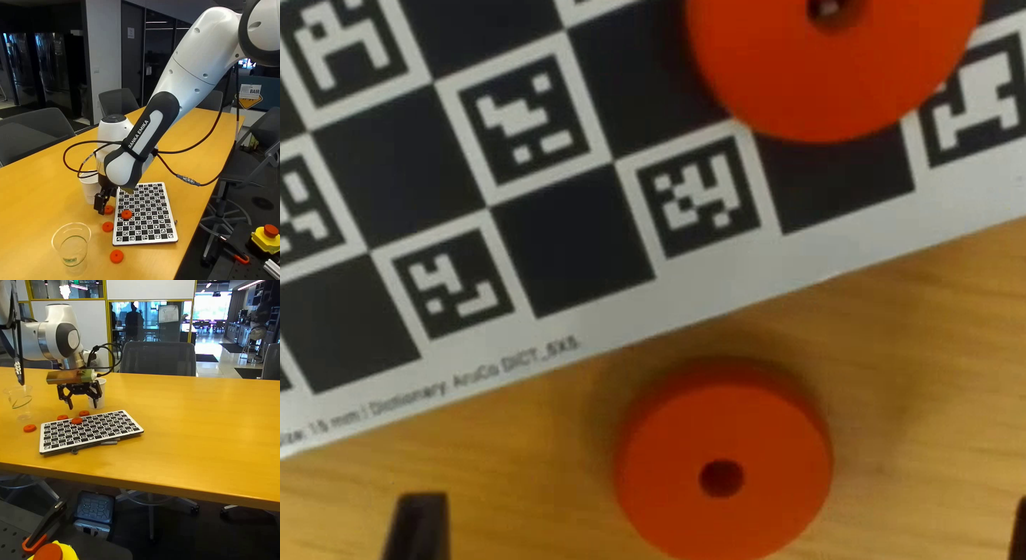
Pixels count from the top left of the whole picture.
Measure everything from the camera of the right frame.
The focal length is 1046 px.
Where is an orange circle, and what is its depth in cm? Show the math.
Location: (721, 526)
Edges: (612, 460), (834, 460)
Size in the image = 834 - 612 = 222 px
Actual size ≈ 3.6 cm
Distance from the camera = focal length × actual size / size in the image = 1046 × 3.6 / 222 = 17.0 cm
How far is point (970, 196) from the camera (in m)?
0.15
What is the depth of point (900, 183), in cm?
15.5
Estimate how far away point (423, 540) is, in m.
0.14
